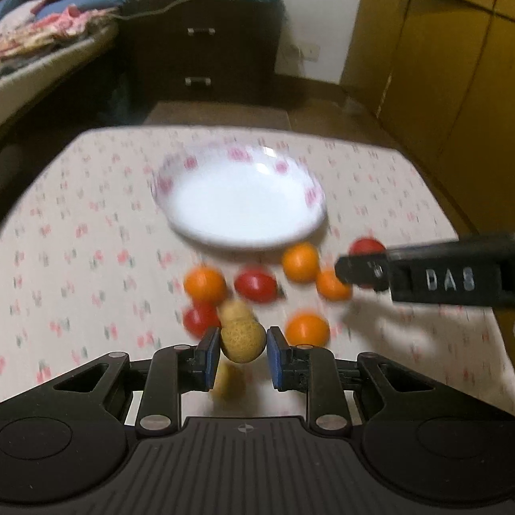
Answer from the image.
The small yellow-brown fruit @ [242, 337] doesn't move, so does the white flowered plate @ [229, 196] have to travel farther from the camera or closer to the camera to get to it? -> Closer
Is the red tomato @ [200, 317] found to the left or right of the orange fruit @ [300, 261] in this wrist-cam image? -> Left
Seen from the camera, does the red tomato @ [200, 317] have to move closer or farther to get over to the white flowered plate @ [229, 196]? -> Farther
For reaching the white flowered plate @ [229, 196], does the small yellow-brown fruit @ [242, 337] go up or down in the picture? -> Up
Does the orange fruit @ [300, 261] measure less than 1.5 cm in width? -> No
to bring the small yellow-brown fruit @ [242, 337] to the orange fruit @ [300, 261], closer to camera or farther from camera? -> Farther
